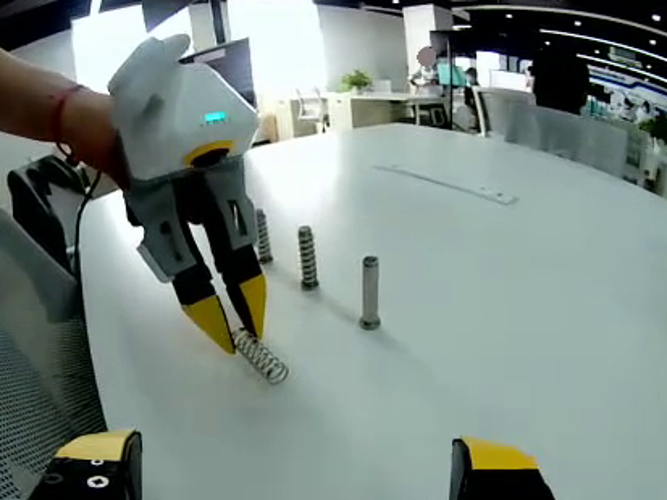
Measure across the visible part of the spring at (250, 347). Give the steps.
True size ≈ 4.9 cm
Edge pixels: (234, 331), (282, 379)
Size in pixels = √((282 - 234)² + (379 - 331)²) = 68 px
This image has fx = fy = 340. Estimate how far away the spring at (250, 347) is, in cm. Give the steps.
Distance = focal length · true size / size in pixels = 340 · 4.9 / 68 = 24.5 cm
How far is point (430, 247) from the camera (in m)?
0.36
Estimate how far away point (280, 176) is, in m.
0.66
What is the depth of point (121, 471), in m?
0.07
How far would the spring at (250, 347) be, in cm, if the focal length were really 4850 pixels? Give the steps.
Distance = focal length · true size / size in pixels = 4850 · 4.9 / 68 = 349.5 cm
